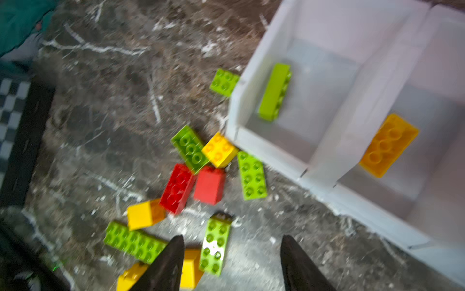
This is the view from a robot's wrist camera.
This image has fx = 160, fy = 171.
The separation between the fingertips and the containers at (264, 153) measures 12.1 cm.
